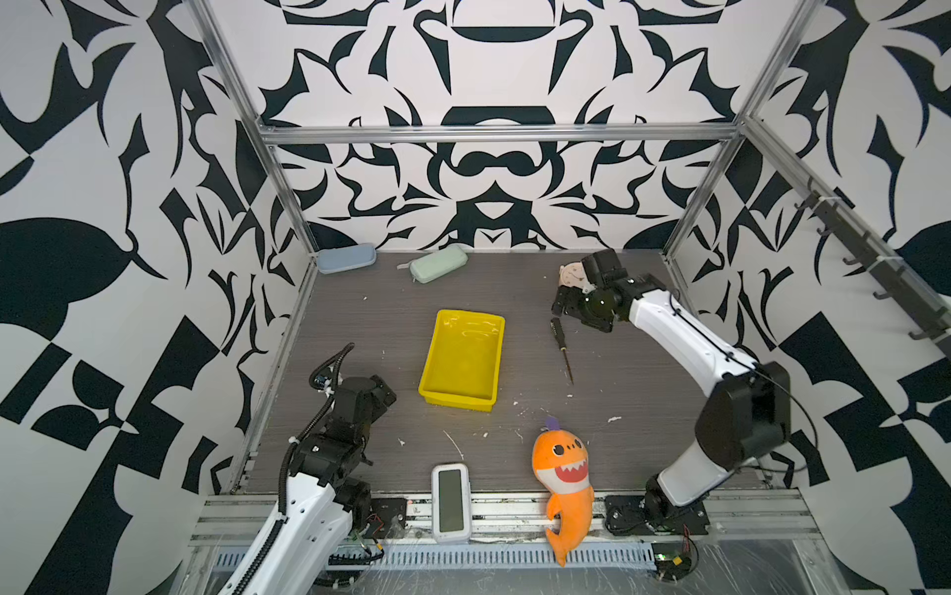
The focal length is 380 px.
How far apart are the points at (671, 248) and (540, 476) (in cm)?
88.4
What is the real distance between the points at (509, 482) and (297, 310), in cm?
79.7
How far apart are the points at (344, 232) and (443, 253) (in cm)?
32.8
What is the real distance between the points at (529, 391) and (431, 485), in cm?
31.7
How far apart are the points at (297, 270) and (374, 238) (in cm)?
25.5
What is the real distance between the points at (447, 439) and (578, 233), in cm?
76.2
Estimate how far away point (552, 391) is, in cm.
92.8
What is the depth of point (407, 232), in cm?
122.4
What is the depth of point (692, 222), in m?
1.155
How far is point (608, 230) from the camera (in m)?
1.226
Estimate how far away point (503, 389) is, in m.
0.935
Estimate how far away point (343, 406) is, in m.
0.604
